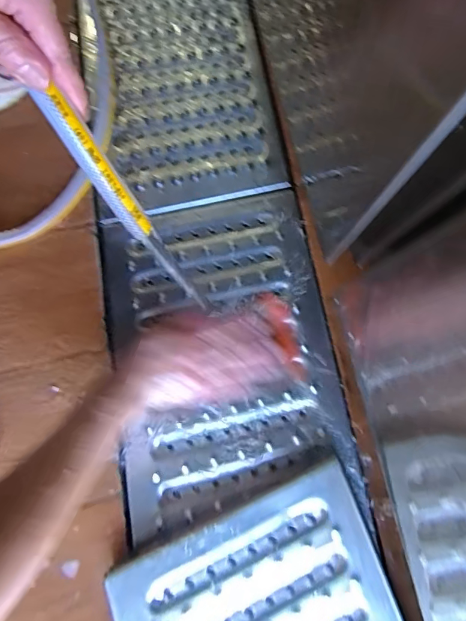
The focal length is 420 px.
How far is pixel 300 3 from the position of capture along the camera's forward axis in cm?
51.4

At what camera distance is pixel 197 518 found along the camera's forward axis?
0.517 metres

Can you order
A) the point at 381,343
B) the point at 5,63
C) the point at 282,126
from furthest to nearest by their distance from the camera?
the point at 282,126, the point at 381,343, the point at 5,63

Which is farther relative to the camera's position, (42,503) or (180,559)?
(180,559)

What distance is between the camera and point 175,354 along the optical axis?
488 millimetres

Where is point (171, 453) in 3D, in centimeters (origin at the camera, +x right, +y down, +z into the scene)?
(-5.8, 14.2, 52.3)

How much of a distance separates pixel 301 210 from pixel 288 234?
1.41 inches

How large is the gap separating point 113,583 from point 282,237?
1.245 feet

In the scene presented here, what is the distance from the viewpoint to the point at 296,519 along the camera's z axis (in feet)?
1.567

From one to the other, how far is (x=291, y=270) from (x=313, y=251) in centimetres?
3.7

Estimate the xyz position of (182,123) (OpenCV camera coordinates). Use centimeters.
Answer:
(-6.8, -25.7, 53.4)

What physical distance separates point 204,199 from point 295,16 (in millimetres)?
302

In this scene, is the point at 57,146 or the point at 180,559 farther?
the point at 57,146

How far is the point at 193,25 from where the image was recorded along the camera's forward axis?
54.1 cm

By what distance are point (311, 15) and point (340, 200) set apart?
27.9cm

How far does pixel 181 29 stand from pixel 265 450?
1.861 feet

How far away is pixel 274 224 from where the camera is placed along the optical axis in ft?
1.713

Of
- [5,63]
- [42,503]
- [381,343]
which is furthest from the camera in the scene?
[381,343]

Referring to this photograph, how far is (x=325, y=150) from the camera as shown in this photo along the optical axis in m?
0.522

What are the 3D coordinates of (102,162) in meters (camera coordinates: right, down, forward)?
(-0.091, -0.109, 0.297)

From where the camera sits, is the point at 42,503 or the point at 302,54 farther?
the point at 302,54

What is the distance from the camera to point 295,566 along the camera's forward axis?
478 mm

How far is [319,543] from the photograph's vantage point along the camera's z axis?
47.5 cm
